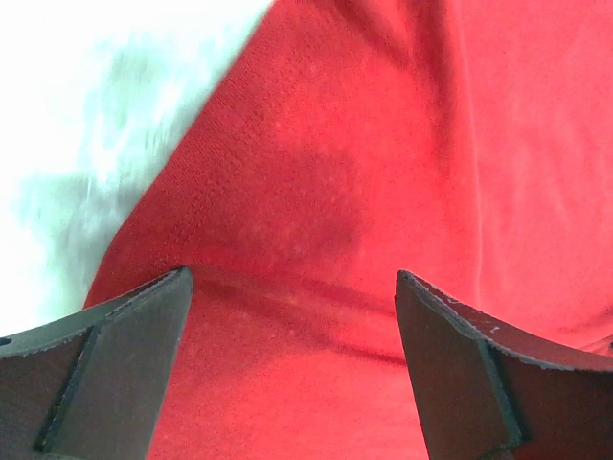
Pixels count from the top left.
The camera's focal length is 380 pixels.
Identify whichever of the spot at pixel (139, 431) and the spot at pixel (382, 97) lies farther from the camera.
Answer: The spot at pixel (382, 97)
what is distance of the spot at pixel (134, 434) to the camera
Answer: Roughly 10.3 cm
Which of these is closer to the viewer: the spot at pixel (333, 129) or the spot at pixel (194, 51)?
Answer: The spot at pixel (194, 51)
